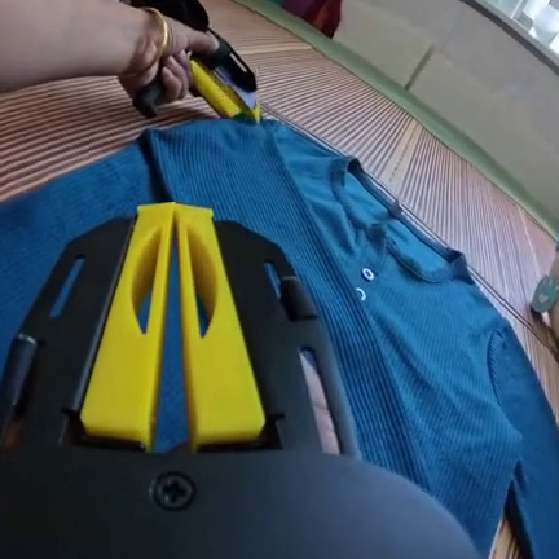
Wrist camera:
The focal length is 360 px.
**Question:** What distance separates the point at (x=89, y=360) from the camera? Answer in a sentence.
**Answer:** The camera depth at the point at (x=89, y=360) is 0.07 metres.

**Question:** how far is the point at (x=366, y=32) from the point at (x=89, y=360) in real life
Reply in plain English.
**Answer:** Straight-line distance, the point at (x=89, y=360) to the point at (x=366, y=32): 1.85 metres.

**Question:** Distance from camera to the point at (x=489, y=166): does it exceed 1.8 metres? True or false?
**Answer:** False.

**Question:** Is the point at (x=284, y=208) farther from the camera than the point at (x=64, y=184), or is it the other way around? Answer in a sentence.
**Answer:** Looking at the point at (x=284, y=208) and the point at (x=64, y=184), the one further back is the point at (x=284, y=208).

**Question:** What distance is the point at (x=421, y=97) from the camera at? Answer in a sentence.
**Answer:** The distance between the lens and the point at (x=421, y=97) is 1.52 metres.

**Question:** Can you tell how far the point at (x=366, y=32) is from the camera? Answer in a sentence.
**Answer:** Seen from the camera, the point at (x=366, y=32) lies at a depth of 1.45 metres.

**Question:** Depth of the point at (x=347, y=29) from the viewer? Answer in a sentence.
**Answer:** The camera depth at the point at (x=347, y=29) is 1.47 metres.

**Question:** I'm wondering how far the point at (x=64, y=184) is from the point at (x=421, y=97). Answer in a sentence.
**Answer:** The direct distance between the point at (x=421, y=97) and the point at (x=64, y=184) works out to 1.67 metres.

